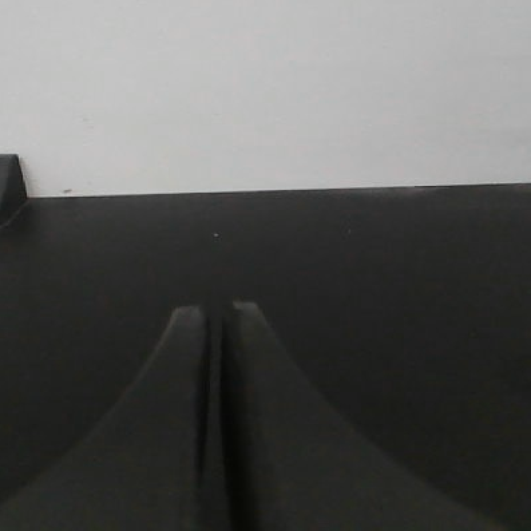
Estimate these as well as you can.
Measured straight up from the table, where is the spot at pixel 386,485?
31.4 centimetres

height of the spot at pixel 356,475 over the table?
31.4 centimetres

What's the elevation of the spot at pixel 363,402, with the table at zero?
0.0 centimetres

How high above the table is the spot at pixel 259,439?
31.4 centimetres

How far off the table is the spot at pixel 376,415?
0.0 centimetres

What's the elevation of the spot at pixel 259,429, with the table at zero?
31.3 centimetres

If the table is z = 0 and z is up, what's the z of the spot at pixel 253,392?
31.2 centimetres

